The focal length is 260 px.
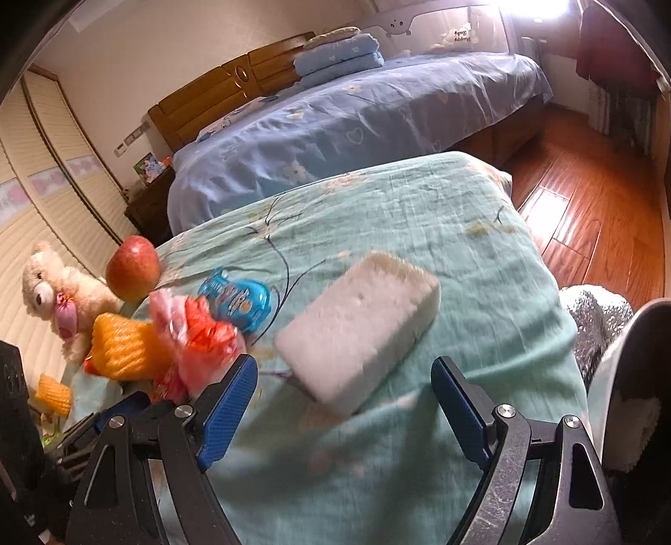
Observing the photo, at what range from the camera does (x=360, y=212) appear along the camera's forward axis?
220 millimetres

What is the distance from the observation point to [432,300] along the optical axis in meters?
0.12

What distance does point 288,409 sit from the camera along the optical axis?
0.13 metres

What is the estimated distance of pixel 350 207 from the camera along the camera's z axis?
229mm

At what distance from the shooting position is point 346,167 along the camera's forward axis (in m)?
0.48

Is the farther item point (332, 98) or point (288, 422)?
point (332, 98)

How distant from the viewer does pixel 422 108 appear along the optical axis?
511mm

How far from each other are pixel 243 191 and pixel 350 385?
1.288 feet

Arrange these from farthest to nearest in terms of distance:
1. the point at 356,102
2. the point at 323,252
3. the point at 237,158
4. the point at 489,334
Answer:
the point at 356,102 → the point at 237,158 → the point at 323,252 → the point at 489,334

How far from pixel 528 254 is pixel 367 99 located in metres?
0.50

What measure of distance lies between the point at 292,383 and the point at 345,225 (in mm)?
133

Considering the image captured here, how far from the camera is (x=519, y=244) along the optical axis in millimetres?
138

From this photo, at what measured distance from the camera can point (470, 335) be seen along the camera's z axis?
0.12 m

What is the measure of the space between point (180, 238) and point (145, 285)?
4.04 inches

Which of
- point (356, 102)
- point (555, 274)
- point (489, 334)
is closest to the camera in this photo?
point (489, 334)

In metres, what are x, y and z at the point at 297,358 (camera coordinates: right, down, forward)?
(-0.017, 0.039, 0.112)

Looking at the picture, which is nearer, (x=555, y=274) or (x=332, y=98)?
(x=332, y=98)

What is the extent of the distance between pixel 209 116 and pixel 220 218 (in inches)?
84.92

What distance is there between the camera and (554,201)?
2.385 ft

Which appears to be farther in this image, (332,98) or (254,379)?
(332,98)

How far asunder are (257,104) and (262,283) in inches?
79.66

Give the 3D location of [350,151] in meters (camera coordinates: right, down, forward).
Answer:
(0.028, -0.236, 0.472)

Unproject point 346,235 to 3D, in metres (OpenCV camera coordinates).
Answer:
(0.009, -0.030, 0.207)
